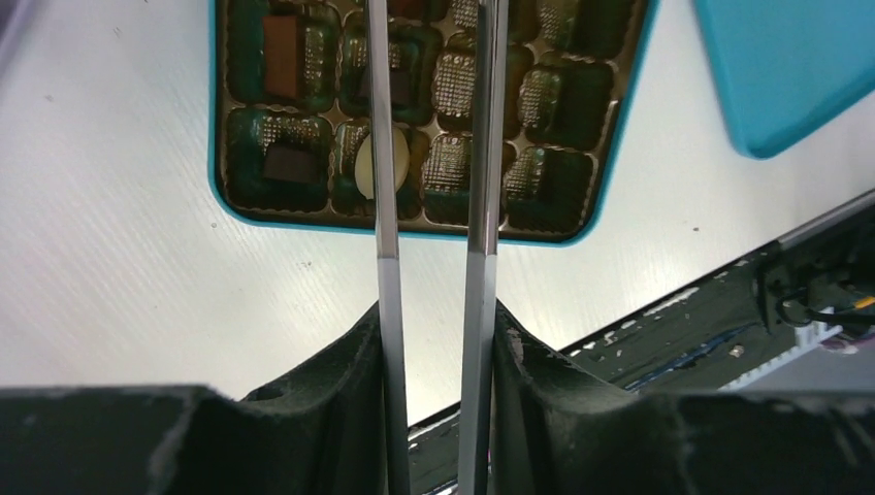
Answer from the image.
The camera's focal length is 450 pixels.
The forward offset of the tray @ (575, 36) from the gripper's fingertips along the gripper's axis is 4.9 inches.
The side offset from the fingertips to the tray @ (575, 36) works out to 2.5 inches right.
